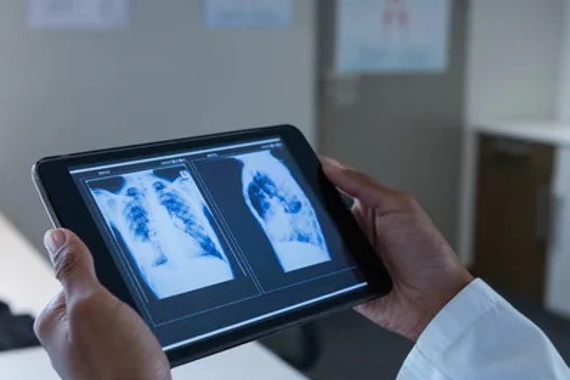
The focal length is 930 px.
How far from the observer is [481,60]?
13.5ft

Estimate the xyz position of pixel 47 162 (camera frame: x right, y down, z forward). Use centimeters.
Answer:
(-22, -3, 87)

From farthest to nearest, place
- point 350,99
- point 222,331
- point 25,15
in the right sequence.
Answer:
1. point 350,99
2. point 25,15
3. point 222,331

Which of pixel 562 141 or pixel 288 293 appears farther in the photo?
pixel 562 141

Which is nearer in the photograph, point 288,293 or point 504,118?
point 288,293

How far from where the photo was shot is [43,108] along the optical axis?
3236 mm

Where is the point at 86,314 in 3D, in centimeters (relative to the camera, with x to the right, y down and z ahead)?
(-16, 10, 76)

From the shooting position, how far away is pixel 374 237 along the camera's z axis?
1105 millimetres

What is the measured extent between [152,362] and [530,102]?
3767mm

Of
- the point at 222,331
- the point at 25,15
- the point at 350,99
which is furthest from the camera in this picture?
the point at 350,99

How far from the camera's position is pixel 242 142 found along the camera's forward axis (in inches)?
39.9

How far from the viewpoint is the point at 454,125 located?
4.13 metres

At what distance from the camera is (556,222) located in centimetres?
373

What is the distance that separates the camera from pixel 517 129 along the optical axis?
3893mm

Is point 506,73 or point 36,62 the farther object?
point 506,73

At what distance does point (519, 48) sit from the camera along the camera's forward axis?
13.8 ft

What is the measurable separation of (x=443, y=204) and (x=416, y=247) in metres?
3.14

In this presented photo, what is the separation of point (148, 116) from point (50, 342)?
2655 mm

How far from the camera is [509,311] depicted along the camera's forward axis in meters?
1.02

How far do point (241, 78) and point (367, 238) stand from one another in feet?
8.30

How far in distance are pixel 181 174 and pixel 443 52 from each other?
10.6 ft

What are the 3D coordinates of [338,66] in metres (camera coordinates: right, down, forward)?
(0.22, -0.50, 3.80)

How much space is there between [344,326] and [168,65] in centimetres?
124
